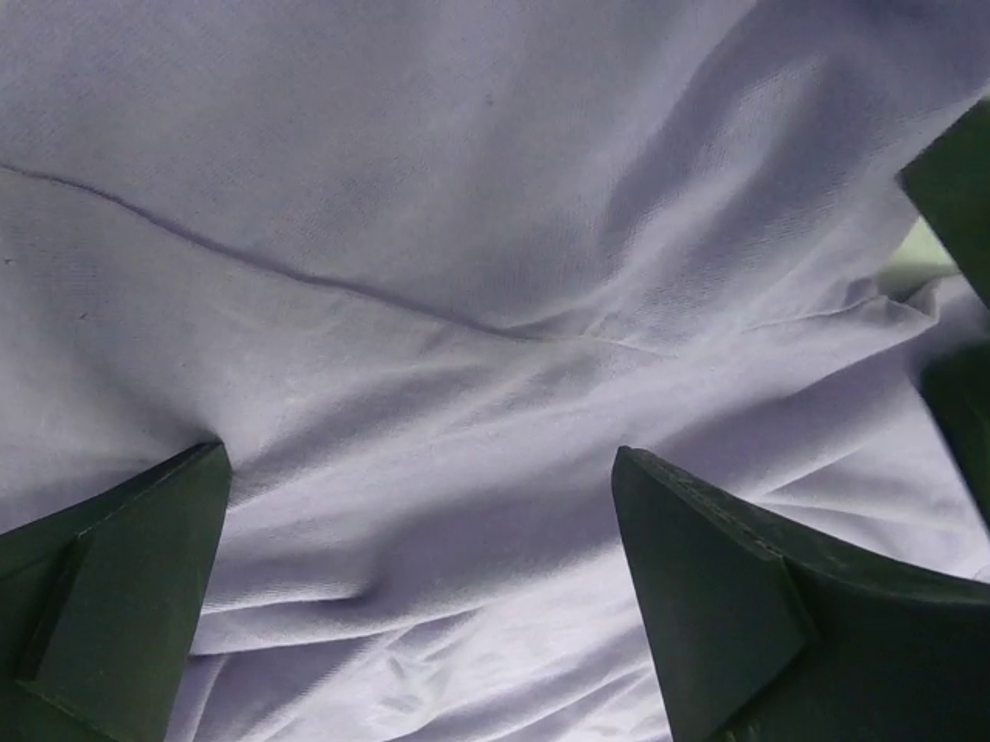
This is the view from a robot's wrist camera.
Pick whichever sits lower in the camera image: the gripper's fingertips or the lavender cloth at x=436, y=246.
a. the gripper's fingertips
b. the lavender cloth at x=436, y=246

a. the gripper's fingertips

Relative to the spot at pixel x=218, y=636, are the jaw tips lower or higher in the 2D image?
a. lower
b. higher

b. higher

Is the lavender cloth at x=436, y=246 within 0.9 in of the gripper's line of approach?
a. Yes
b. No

b. No

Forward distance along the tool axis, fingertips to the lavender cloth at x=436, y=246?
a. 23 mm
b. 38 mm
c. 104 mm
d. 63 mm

a. 23 mm

